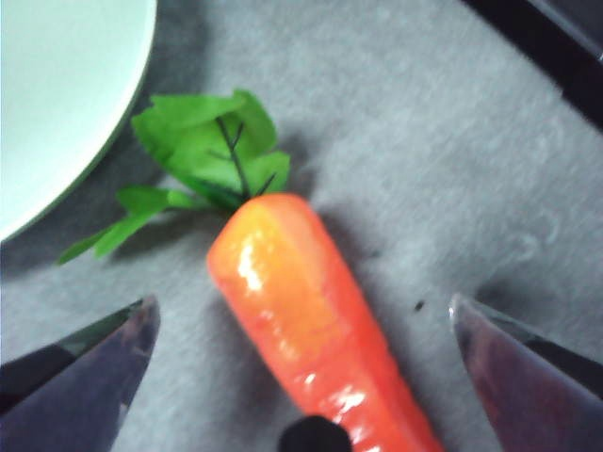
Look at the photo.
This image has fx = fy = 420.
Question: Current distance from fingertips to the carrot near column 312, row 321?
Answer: ~11 millimeters.

